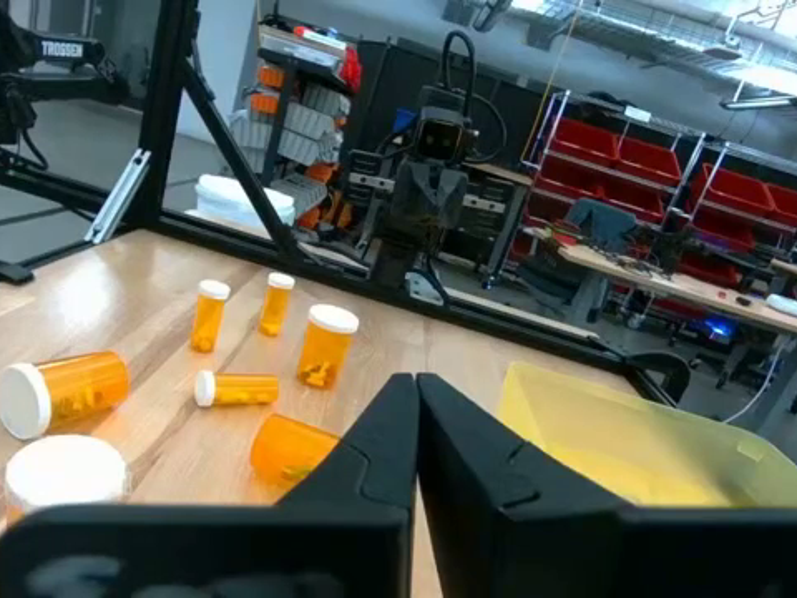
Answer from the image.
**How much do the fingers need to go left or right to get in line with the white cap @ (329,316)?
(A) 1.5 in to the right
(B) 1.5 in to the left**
(B)

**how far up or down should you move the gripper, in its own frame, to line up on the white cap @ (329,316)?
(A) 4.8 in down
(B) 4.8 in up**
(A)

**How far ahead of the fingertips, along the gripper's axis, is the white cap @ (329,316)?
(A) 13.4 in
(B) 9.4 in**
(A)

